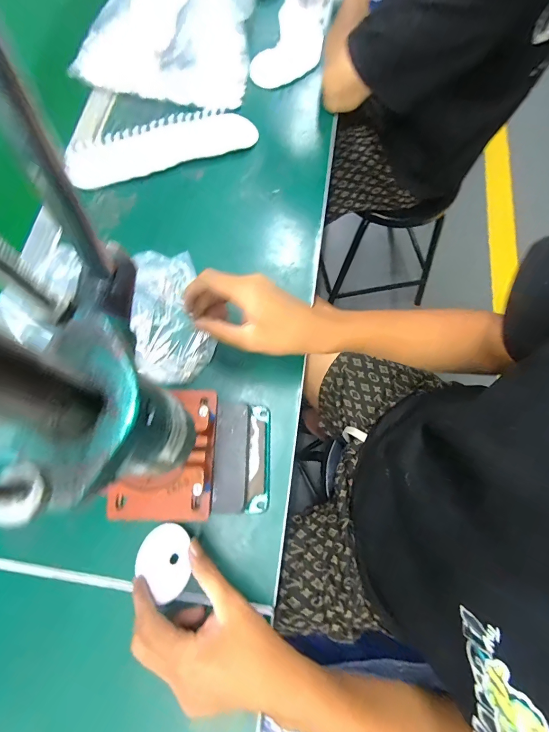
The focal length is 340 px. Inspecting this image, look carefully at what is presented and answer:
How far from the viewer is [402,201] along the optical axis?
2.597 ft

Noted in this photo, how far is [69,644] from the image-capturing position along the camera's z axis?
45.3 centimetres

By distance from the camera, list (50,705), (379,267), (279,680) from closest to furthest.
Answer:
(279,680) → (50,705) → (379,267)

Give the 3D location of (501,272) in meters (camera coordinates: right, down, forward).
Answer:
(0.859, -0.353, 1.294)

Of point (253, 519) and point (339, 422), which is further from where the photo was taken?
point (339, 422)

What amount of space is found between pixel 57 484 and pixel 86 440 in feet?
0.051

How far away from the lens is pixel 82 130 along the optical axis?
50.0cm

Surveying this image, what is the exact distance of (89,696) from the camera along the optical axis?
43.5 cm

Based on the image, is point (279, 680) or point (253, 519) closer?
point (279, 680)

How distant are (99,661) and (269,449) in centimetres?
40.4

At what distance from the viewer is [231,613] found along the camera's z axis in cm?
28.3

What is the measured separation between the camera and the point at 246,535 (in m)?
0.358

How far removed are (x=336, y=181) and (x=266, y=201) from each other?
0.357 metres

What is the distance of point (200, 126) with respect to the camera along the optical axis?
19.29 inches

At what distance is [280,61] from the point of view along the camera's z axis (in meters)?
0.648

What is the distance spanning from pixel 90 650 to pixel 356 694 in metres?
0.386

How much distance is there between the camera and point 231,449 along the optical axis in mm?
317

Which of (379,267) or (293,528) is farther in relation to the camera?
(379,267)

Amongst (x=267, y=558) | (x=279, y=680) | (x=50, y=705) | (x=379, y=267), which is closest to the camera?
(x=279, y=680)

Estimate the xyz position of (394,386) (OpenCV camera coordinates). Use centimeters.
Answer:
(19.0, 3.3, 54.1)

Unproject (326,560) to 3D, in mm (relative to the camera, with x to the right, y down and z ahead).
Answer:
(75, 281, 494)

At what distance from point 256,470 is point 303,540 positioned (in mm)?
246

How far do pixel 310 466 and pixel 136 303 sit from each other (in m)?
0.677
